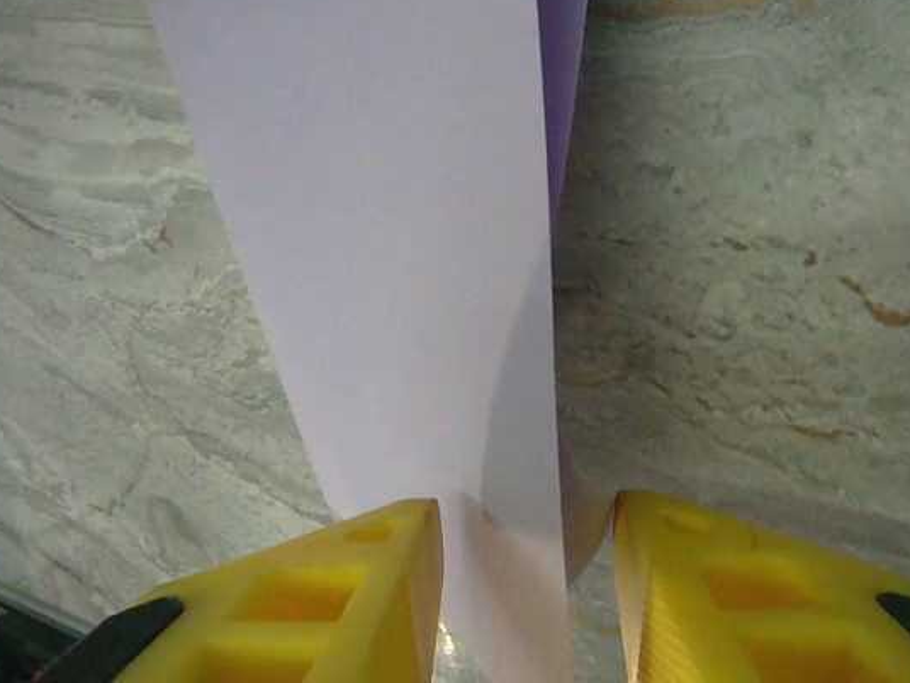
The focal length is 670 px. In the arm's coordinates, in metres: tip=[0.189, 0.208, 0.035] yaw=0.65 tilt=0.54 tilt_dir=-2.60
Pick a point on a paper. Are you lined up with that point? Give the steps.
Paper: at (343, 11)
Going straight down, the gripper lands at: (602, 435)
Error right in the picture ≈ -0.043 m
Error up in the picture ≈ 0.068 m
Picture right, in the arm's axes = (cos(yaw), sin(yaw)) = (cos(0.65), sin(0.65)) = (0.796, 0.605)
Picture up, in the arm's axes = (-sin(yaw), cos(yaw)) = (-0.605, 0.796)
Move = error right · picture right + error up · picture up = -0.043 · (0.796, 0.605) + 0.068 · (-0.605, 0.796) = (-0.075, 0.028) m
Goal = tip + move = (0.189, 0.208) + (-0.075, 0.028) = (0.114, 0.236) m
Length of the move = √((-0.075)² + 0.028²) = 0.080 m
Lined up (within 0.02 m)? 0.080 ≥ 0.02, so no
